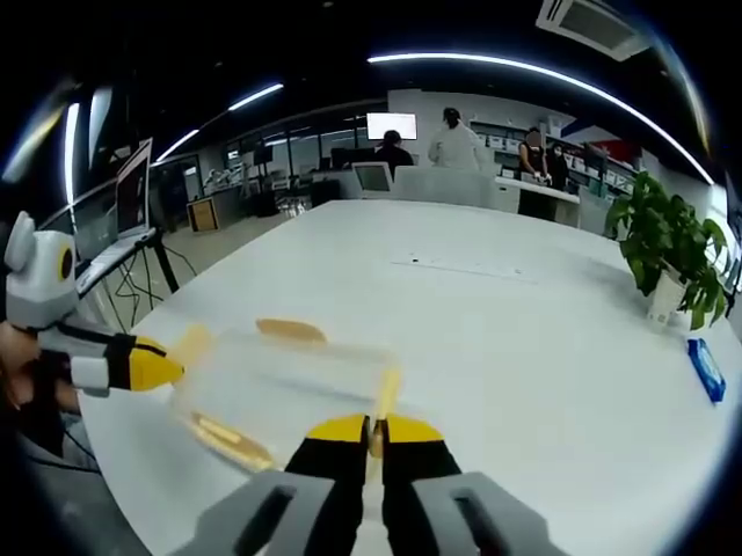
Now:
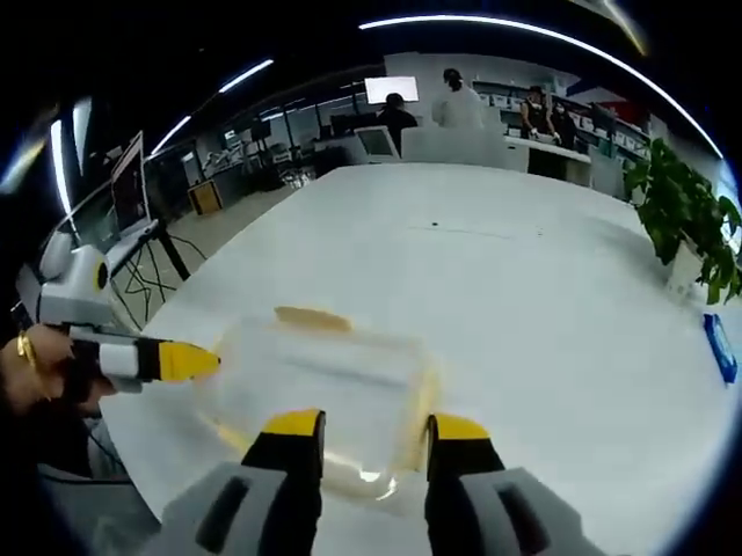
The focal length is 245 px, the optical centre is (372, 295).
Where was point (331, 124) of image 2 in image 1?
[330, 156]
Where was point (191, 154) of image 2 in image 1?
[194, 169]
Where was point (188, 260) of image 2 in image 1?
[179, 273]
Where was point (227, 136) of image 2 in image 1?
[231, 156]
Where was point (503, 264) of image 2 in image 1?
[483, 297]
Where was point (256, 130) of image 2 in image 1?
[259, 154]
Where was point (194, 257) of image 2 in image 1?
[185, 271]
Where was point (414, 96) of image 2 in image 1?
[412, 134]
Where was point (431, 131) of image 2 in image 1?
[425, 170]
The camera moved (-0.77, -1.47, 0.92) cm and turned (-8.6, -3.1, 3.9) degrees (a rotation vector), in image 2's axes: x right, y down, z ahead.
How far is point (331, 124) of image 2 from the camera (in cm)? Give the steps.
In image 1: (330, 156)
Lens distortion: too large to triangulate
Depth ~ 333.0 cm
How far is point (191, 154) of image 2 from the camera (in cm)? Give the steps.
In image 1: (194, 169)
Lens distortion: too large to triangulate
Depth ~ 349.3 cm
